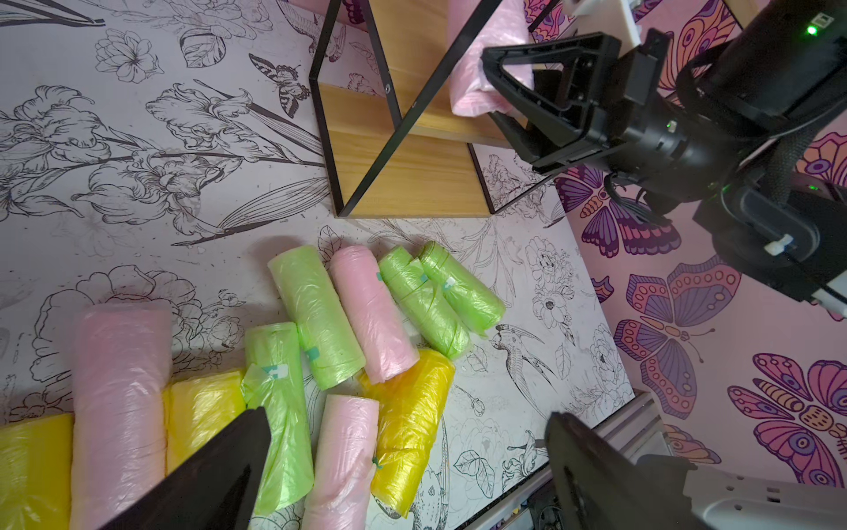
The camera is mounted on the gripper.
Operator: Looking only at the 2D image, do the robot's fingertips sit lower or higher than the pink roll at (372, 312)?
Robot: lower
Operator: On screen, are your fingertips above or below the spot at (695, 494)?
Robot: above
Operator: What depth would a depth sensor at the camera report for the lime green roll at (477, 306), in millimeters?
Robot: 397mm
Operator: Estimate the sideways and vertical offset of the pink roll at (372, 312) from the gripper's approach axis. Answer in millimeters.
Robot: left 41mm / down 102mm
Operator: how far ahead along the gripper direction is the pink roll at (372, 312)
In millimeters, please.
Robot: 198mm
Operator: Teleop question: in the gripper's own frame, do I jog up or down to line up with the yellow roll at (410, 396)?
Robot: down
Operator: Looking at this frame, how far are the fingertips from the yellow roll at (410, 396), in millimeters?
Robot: 232mm
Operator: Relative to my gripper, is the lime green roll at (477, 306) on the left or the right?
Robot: right
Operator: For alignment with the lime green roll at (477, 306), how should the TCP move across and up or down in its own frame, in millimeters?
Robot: right 91mm / down 143mm
